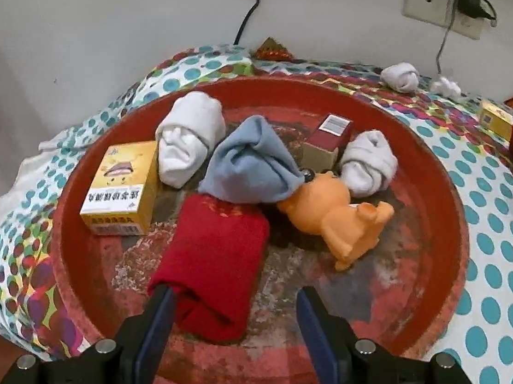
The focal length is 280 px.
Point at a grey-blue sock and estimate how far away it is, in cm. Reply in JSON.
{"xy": [250, 169], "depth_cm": 15.4}
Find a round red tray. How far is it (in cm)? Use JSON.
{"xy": [449, 192], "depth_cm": 17.7}
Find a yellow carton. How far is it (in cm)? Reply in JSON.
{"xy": [122, 187], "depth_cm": 20.6}
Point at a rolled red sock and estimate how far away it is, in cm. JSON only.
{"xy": [214, 257], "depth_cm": 14.4}
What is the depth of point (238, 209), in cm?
17.3
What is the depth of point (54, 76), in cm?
51.0
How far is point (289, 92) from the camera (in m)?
0.300
